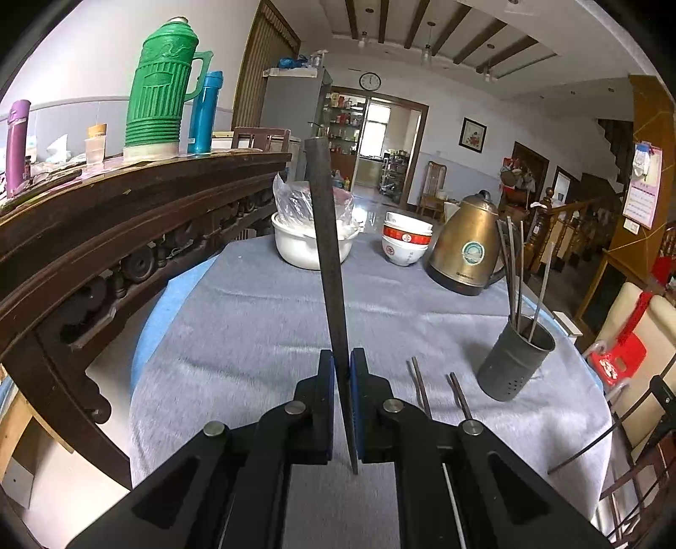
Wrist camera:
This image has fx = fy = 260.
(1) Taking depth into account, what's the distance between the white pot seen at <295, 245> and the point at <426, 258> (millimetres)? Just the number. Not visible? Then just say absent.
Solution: 384
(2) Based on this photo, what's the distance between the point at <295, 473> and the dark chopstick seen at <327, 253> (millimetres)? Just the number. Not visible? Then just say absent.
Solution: 199
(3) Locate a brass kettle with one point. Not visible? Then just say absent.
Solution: <467, 249>
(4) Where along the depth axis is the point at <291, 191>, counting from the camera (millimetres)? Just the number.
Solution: 445
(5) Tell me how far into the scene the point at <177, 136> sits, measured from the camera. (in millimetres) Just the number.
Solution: 380
